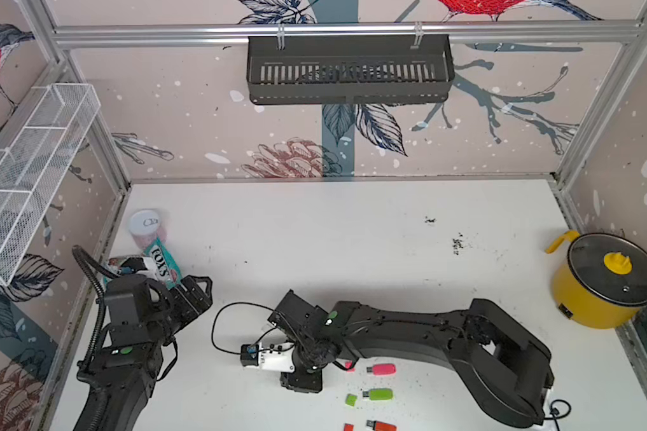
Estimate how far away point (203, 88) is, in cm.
107.4
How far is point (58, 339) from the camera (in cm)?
99.4
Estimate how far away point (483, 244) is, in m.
1.10
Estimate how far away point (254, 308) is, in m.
0.72
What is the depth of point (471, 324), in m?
0.56
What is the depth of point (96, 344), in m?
0.65
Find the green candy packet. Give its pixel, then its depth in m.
(172, 266), 1.036 m
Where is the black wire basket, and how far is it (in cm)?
(331, 68), 108.1 cm
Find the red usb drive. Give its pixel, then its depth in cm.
(373, 424), 83.3 cm
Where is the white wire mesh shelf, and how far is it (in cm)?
(15, 182), 80.0 cm
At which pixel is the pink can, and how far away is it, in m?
(146, 227), 1.075 m
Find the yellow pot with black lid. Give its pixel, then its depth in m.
(602, 280), 0.925 m
